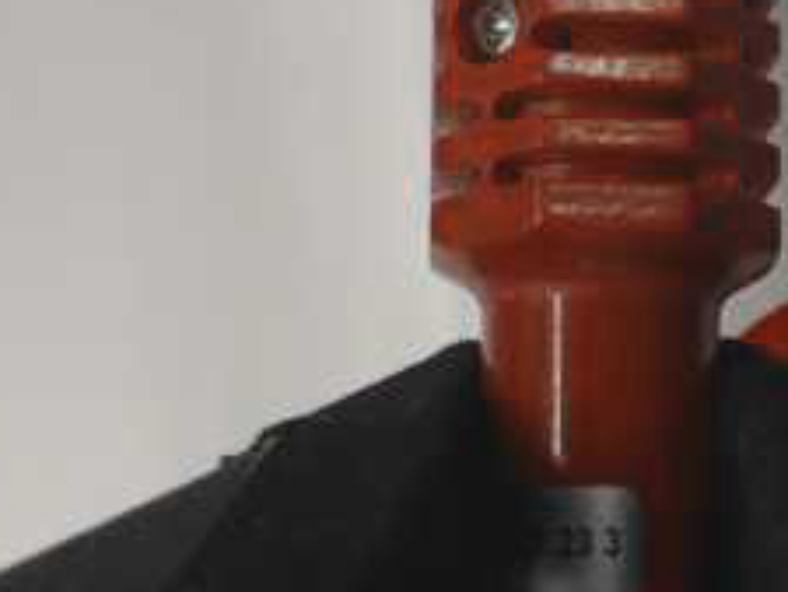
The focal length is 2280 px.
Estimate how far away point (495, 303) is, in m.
0.149
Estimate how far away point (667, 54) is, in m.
0.146
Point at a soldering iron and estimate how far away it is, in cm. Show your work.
Location: (597, 145)
Edges: (436, 260), (772, 260)
Span in the image = 772 − 436 = 336 px
Real span ≈ 2.2 cm
Distance from the camera = focal length × real span / span in the image = 2280 × 2.2 / 336 = 14.9 cm
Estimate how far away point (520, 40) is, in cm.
14.6
